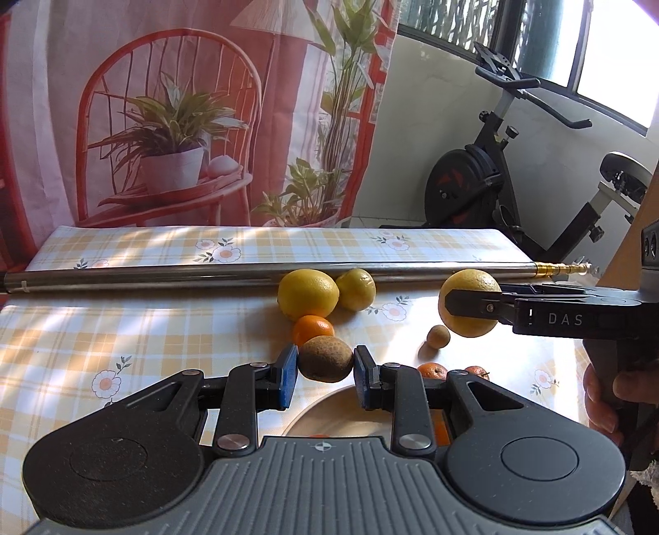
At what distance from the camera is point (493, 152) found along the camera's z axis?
1.029m

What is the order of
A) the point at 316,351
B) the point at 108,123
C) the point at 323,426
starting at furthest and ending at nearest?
the point at 108,123 → the point at 323,426 → the point at 316,351

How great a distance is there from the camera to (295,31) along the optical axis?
0.533 m

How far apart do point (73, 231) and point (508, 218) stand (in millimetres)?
1118

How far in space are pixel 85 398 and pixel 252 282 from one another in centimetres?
22.0

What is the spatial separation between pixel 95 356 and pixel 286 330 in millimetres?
202

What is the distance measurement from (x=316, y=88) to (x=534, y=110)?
1060 mm

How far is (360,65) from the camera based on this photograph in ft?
2.452

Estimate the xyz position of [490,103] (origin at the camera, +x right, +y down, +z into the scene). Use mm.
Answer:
(883, -925, 1264)

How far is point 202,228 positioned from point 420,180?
1340 mm

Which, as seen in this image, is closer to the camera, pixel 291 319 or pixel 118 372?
pixel 118 372

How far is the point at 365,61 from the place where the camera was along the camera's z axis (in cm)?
75.0

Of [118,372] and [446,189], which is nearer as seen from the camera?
[118,372]

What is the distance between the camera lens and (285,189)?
2.768 ft

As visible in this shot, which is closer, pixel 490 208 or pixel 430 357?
pixel 430 357

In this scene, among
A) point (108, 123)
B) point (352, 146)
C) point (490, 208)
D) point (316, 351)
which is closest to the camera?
point (316, 351)

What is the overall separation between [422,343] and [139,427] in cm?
31.5

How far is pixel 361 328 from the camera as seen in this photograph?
33.4 cm

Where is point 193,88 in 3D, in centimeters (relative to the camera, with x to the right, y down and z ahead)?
(-24.8, -36.3, 46.9)

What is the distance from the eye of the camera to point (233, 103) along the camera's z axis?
55.6 centimetres

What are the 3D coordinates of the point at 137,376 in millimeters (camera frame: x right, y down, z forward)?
(-169, 89, 234)

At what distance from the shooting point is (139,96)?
0.398m

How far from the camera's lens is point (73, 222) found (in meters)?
0.432
